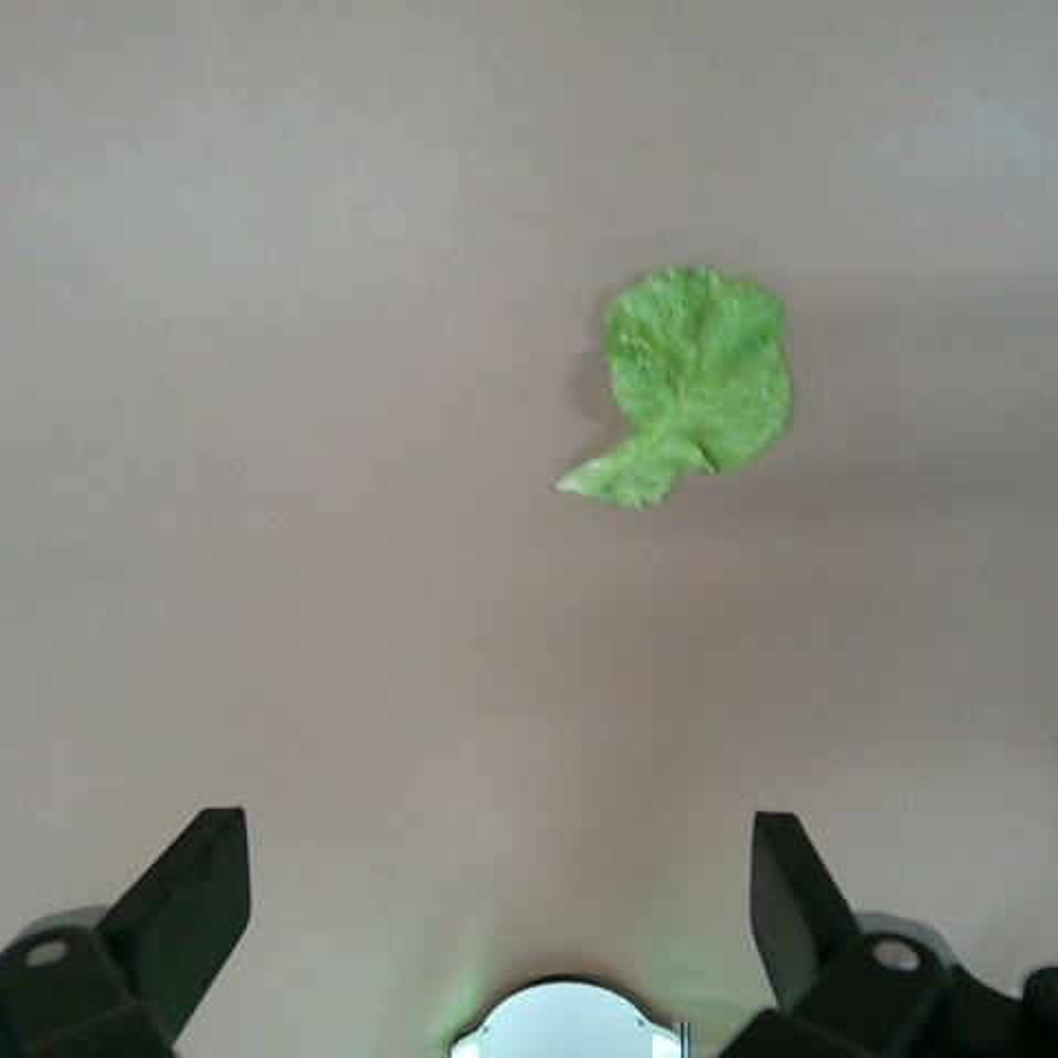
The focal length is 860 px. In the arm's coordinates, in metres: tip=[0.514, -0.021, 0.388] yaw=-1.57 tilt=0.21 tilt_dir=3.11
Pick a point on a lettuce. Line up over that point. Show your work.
Lettuce: pixel (702, 380)
Where the gripper would land: (539, 454)
Error right in the picture ≈ 0.100 m
Error up in the picture ≈ 0.046 m
Picture right, in the arm's axes = (cos(yaw), sin(yaw)) = (cos(-1.57), sin(-1.57)) = (0.001, -1.000)
Picture up, in the arm's axes = (-sin(yaw), cos(yaw)) = (1.000, 0.001)
Move = error right × picture right + error up × picture up = 0.100 × (0.001, -1.000) + 0.046 × (1.000, 0.001) = (0.046, -0.100) m
New position = tip + move = (0.514, -0.021) + (0.046, -0.100) = (0.560, -0.121) m
Length of the move = √(0.046² + (-0.100)²) = 0.110 m
Lined up to begin with (within 0.02 m)? 0.110 ≥ 0.02, so no
